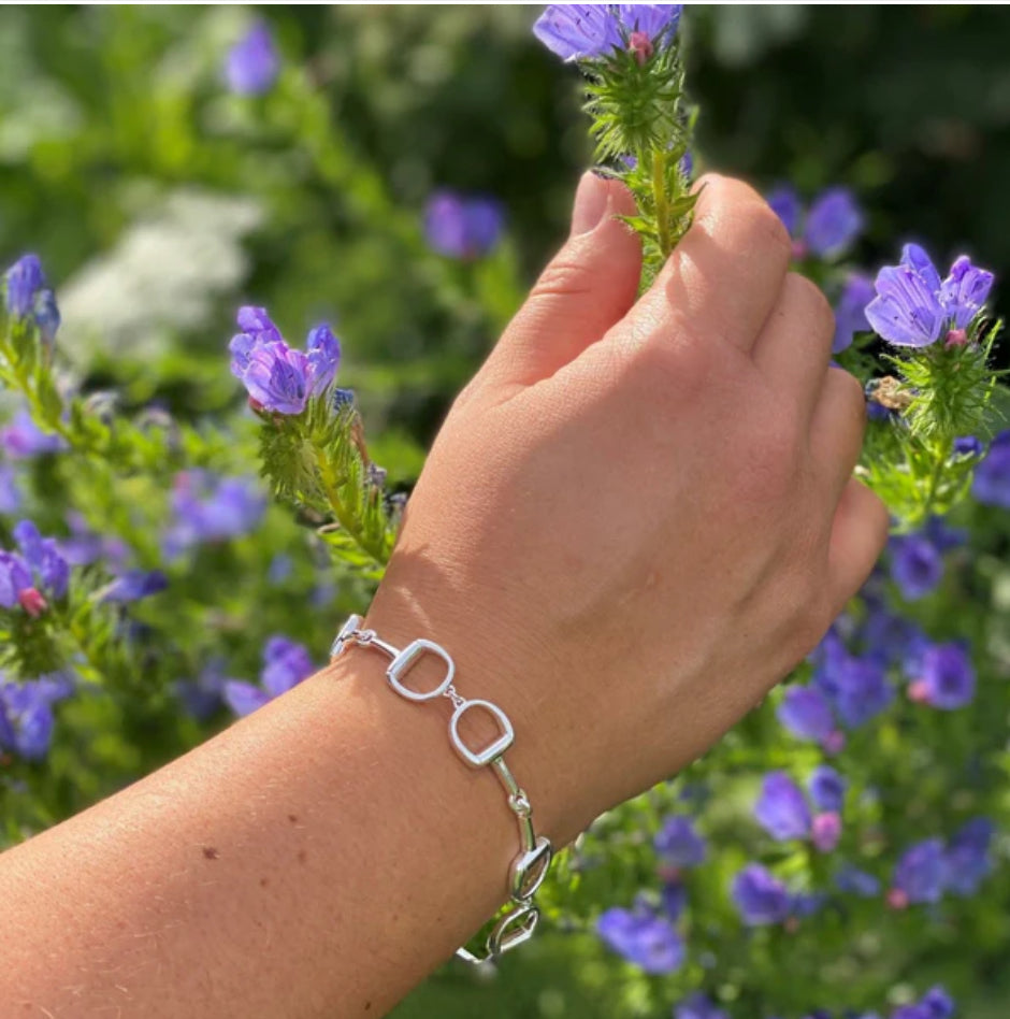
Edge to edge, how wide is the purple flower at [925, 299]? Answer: 2.6 cm
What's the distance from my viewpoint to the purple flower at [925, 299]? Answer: 41.3 cm
